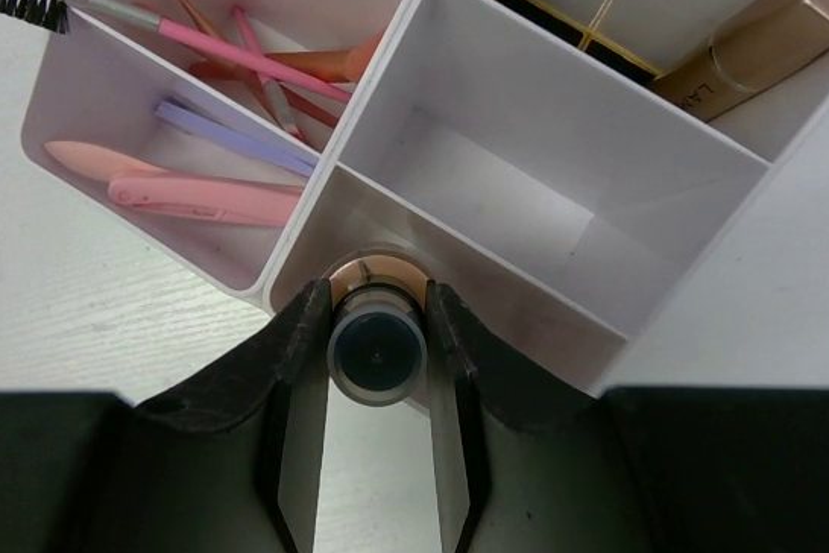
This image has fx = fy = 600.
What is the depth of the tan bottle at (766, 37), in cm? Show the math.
Real size: about 2.0 cm
Edges: (745, 9), (793, 74)
Apparent size = sqrt((793 - 745)^2 + (74 - 9)^2) = 81 px
Depth = focal length * real size / apparent size = 600 * 2.0 / 81 = 14.8 cm
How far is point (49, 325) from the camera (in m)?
0.25
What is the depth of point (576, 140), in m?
0.19
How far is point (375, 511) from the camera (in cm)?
23.8
